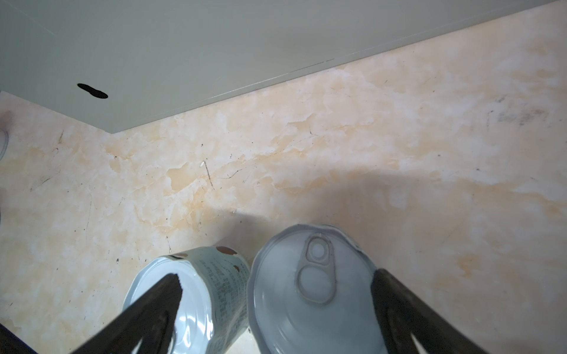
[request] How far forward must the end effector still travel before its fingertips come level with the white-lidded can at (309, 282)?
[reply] 0.008 m
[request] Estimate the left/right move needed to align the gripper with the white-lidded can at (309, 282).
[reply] 0.020 m to the right
